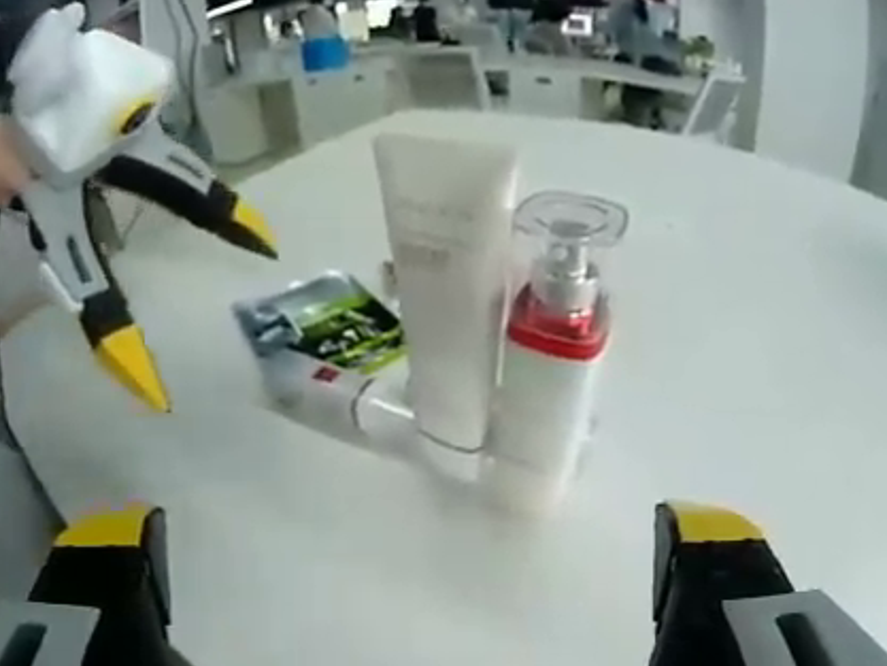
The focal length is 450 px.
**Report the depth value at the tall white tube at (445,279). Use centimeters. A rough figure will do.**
Roughly 18 centimeters.

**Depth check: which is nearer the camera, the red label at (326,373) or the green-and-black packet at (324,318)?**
The red label.

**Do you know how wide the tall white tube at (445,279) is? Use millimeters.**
Roughly 46 millimeters.

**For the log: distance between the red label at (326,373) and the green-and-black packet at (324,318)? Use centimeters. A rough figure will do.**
Roughly 11 centimeters.

